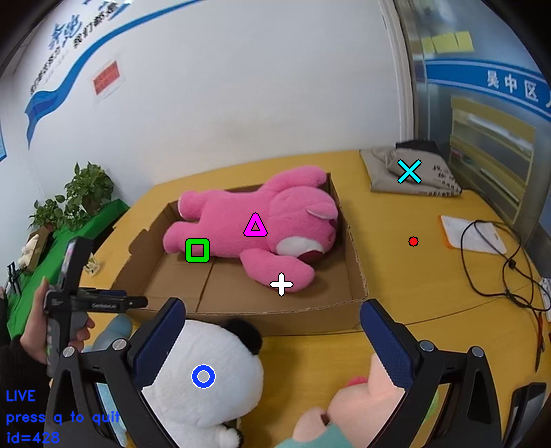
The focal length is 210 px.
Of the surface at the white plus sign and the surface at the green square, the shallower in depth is the surface at the white plus sign.
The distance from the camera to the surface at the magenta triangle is 35.2 centimeters.
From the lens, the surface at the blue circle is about 15.3 centimeters away.
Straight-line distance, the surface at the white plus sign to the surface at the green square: 19.3 centimeters.
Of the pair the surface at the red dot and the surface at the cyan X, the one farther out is the surface at the cyan X.
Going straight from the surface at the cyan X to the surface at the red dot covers 27.3 centimeters.
